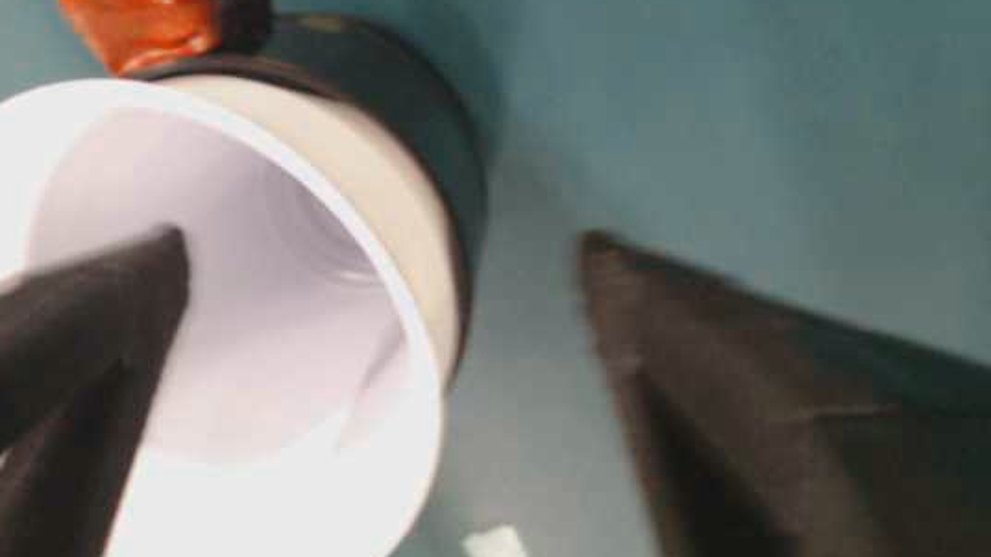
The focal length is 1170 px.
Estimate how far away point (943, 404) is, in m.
0.068
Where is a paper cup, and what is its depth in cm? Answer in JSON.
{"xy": [291, 450], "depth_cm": 19.5}
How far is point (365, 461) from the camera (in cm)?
18.4
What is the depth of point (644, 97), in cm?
22.7
